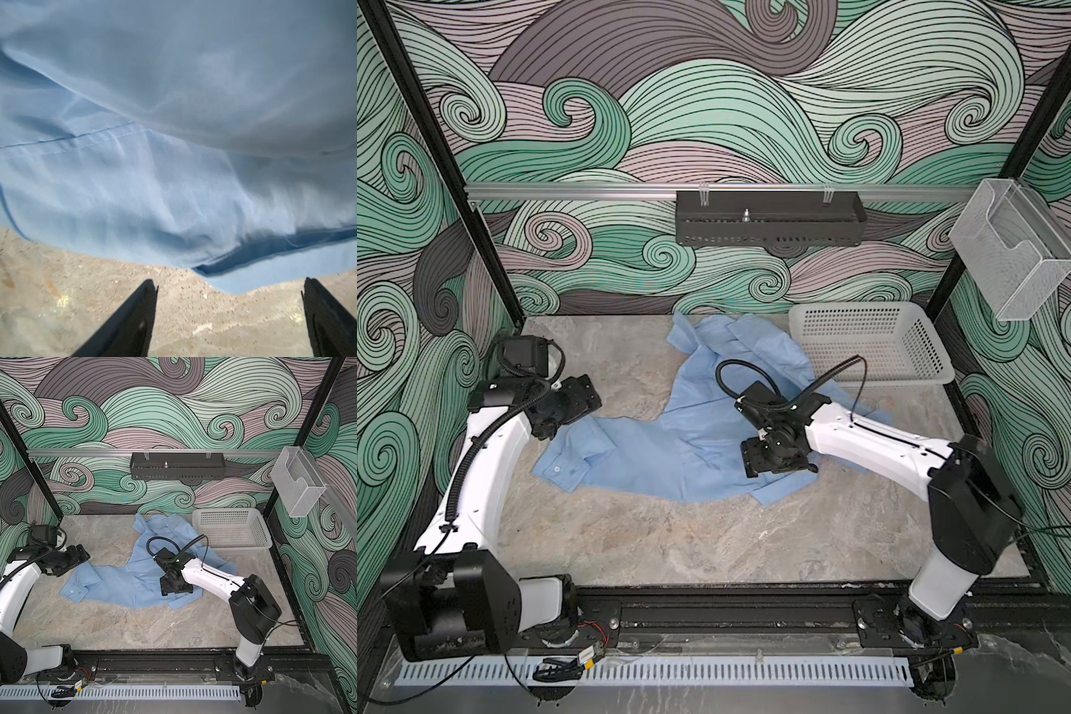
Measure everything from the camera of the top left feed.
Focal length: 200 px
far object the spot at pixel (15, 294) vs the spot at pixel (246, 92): spot at pixel (15, 294)
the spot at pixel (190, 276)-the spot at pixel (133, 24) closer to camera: spot at pixel (133, 24)
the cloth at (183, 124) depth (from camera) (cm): 13
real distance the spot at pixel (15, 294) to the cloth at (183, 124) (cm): 23
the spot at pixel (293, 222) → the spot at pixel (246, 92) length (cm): 9
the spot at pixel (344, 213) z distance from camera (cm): 12
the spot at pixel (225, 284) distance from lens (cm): 15
